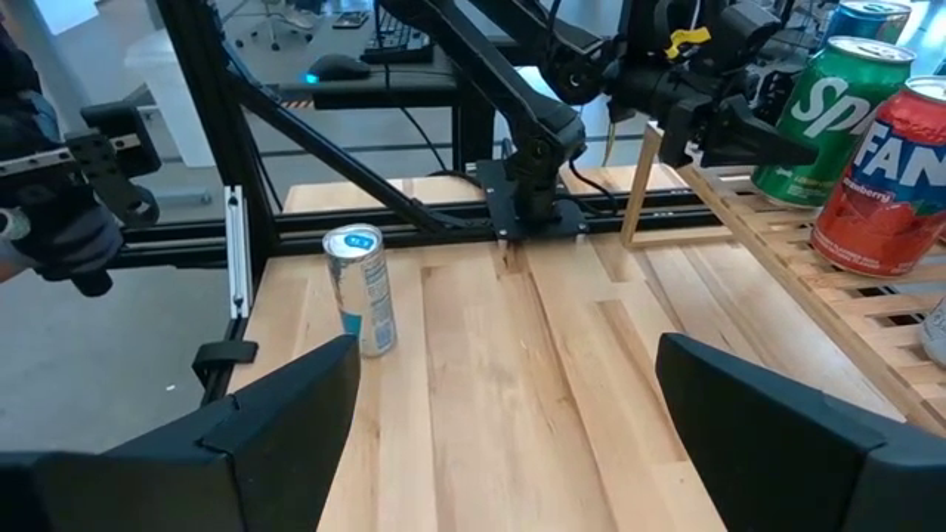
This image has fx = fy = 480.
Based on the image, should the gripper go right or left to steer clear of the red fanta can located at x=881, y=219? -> left
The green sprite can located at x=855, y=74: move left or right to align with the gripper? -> left
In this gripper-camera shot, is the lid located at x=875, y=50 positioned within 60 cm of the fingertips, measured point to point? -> yes
